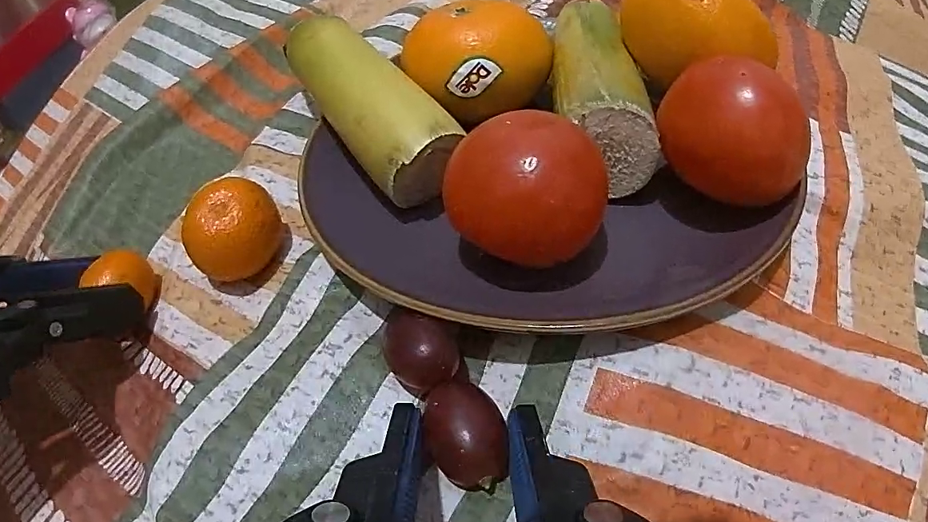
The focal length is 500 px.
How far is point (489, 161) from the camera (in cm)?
12.4
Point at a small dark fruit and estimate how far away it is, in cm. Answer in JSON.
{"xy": [466, 437], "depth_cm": 11.2}
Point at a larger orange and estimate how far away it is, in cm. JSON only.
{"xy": [479, 55], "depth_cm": 16.6}
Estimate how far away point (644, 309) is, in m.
0.119
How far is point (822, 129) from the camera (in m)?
0.166
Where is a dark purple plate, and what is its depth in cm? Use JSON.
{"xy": [671, 250], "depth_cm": 14.3}
